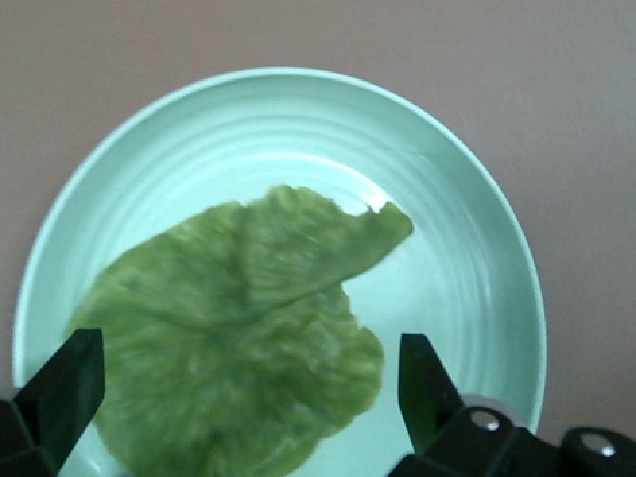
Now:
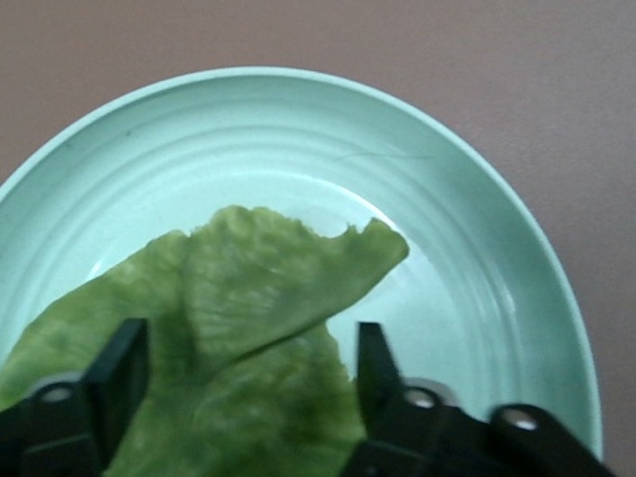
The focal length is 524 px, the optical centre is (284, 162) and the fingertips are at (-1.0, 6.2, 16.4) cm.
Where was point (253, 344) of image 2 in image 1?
[294, 296]
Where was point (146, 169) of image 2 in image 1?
[201, 144]
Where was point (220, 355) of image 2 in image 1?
[268, 301]
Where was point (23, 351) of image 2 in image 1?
[102, 289]
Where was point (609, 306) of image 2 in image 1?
[560, 283]
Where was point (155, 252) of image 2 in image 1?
[214, 217]
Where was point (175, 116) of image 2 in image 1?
[230, 103]
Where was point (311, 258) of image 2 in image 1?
[341, 230]
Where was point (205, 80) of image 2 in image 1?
[259, 76]
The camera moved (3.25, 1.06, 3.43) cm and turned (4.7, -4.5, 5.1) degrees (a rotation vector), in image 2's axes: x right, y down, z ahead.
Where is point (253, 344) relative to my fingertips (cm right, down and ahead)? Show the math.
Same point in image 1: (294, 296)
Lens distortion: small
Without the rotation = (294, 296) rotated by (-4.7, 4.5, -5.1) degrees = (350, 340)
Parallax in x = 350 - 253 = 97 px
Pixels from centre = 350 - 284 = 66 px
Depth = (focal length · move right - pixels from centre · move ahead) / parallax = (524 · 3.25 - 66 · 3.43) / 97 = (1703 - 226.38) / 97 = 1476.62 / 97 = 15.2 cm
Right of the camera = (x - centre x) · depth / focal length = (253 - 284) · 15.2 / 524 = -0.9 cm
Down from the camera = (y - centre y) · depth / focal length = (344 - 162) · 15.2 / 524 = 5.3 cm
From the fingertips = (right, down, depth) - fingertips = (-0.9, 5.3, 15.2) - (-1.0, 6.2, 16.4) = (0.1, -0.9, -1.2) cm
Would closing now pinch that exact spot? yes
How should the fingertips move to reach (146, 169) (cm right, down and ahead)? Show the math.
Same point in image 1: (201, 144)
Lens distortion: small
Without the rotation = (201, 144) rotated by (-4.7, 4.5, -5.1) degrees = (243, 193)
Parallax in x = 243 - 146 = 97 px
Pixels from centre = 243 - 284 = -41 px
Depth = (focal length · move right - pixels from centre · move ahead) / parallax = (524 · 3.25 - (-41) · 3.43) / 97 = (1703 - (-140.63)) / 97 = 1843.63 / 97 = 19.0 cm
Right of the camera = (x - centre x) · depth / focal length = (146 - 284) · 19.0 / 524 = -5.0 cm
Down from the camera = (y - centre y) · depth / focal length = (169 - 162) · 19.0 / 524 = 0.3 cm
From the fingertips = (right, down, depth) - fingertips = (-5.0, 0.3, 19.0) - (-1.0, 6.2, 16.4) = (-4.0, -5.9, 2.6) cm
Would closing now pinch that exact spot? no
